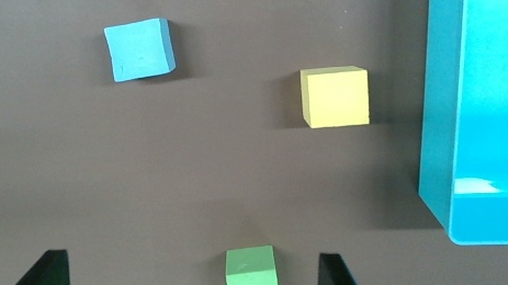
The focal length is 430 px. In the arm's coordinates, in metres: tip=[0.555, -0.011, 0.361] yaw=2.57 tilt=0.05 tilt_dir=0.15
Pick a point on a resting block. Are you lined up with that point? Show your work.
Resting block: pixel (250, 270)
Where the gripper would land: (225, 110)
Error right in the image ≈ 0.029 m
Error up in the image ≈ -0.189 m
Image right, in the arm's axes = (cos(yaw), sin(yaw)) = (cos(2.57), sin(2.57)) = (-0.841, 0.541)
Image up, in the arm's axes = (-sin(yaw), cos(yaw)) = (-0.541, -0.841)
Move = error right * image right + error up * image up = 0.029 * (-0.841, 0.541) + (-0.189) * (-0.541, -0.841) = (0.078, 0.175) m
Target = tip + move = (0.555, -0.011) + (0.078, 0.175) = (0.633, 0.164) m
Distance to move = sqrt(0.078^2 + 0.175^2) = 0.192 m
Lined up (within 0.02 m)? 0.192 >= 0.02, so no
